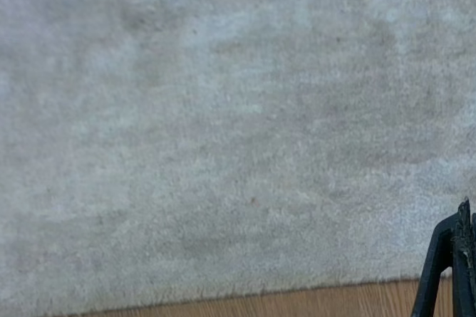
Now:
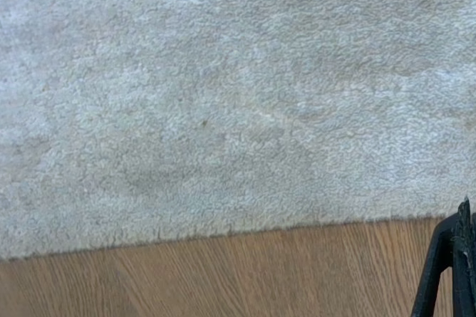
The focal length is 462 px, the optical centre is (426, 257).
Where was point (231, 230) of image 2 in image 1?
[263, 289]
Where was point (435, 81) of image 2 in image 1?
[437, 167]
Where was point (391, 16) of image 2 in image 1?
[404, 121]
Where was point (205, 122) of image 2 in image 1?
[254, 199]
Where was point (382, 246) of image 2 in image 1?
[391, 304]
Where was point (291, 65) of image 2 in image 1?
[326, 155]
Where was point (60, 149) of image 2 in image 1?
[134, 220]
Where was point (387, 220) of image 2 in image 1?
[397, 280]
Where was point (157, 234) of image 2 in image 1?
[200, 293]
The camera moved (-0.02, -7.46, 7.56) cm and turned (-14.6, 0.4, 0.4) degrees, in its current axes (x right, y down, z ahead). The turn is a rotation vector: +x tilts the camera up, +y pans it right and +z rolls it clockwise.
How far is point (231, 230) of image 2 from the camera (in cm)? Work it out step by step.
Match in image 1: (263, 289)
Lens distortion: small
Without the rotation = (263, 289) rotated by (14.6, -0.4, -0.4) degrees = (257, 171)
Disparity in y = 171 - 230 = -59 px
Pixels from centre = 171 - 257 = -86 px
Depth = (focal length * move down - pixels from centre * move ahead) / disparity = (462 * (-7.46) - (-86) * 7.56) / (-59) = (-3446.52 - (-650.16)) / (-59) = -2796.36 / (-59) = 47.4 cm
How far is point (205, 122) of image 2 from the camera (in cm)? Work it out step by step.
Match in image 1: (254, 199)
Lens distortion: small
Without the rotation = (254, 199) rotated by (14.6, -0.4, -0.4) degrees = (238, 74)
Disparity in y = 74 - 122 = -48 px
Pixels from centre = 74 - 257 = -183 px
Depth = (focal length * move down - pixels from centre * move ahead) / disparity = (462 * (-7.46) - (-183) * 7.56) / (-48) = (-3446.52 - (-1383.48)) / (-48) = -2063.04 / (-48) = 43.0 cm
